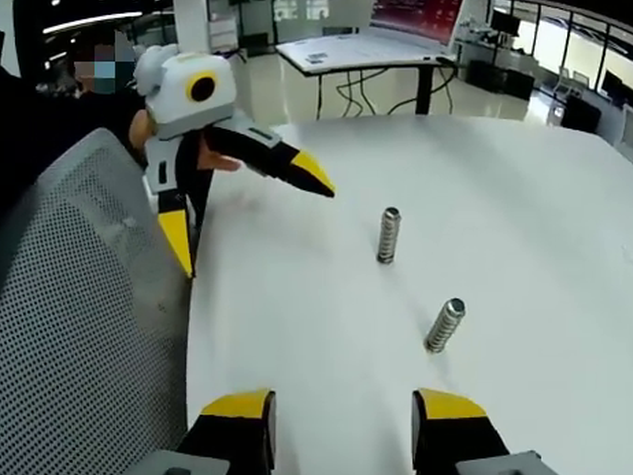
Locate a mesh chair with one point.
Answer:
(50, 356)

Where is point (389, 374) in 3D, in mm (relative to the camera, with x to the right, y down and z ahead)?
(52, 98, 187)

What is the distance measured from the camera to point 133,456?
13.6 cm

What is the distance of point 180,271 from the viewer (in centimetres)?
29.2

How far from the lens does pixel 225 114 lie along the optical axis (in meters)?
0.238

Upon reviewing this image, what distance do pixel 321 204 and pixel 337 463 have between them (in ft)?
0.877

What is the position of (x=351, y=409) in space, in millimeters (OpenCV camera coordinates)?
(23, 116, 171)

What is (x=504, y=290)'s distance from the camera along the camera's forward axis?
229 millimetres

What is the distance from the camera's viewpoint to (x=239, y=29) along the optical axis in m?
4.077

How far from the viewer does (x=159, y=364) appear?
21.5 centimetres

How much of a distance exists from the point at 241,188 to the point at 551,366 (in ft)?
1.335

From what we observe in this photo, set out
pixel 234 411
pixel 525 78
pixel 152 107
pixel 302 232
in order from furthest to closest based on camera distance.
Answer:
pixel 525 78 > pixel 302 232 > pixel 152 107 > pixel 234 411

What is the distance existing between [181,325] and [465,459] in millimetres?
277

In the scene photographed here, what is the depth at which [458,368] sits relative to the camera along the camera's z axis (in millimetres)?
182

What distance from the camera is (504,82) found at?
3.434m

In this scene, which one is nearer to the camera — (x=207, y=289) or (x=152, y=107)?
(x=152, y=107)

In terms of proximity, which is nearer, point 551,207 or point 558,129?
point 551,207

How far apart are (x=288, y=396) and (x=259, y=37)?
5569 millimetres
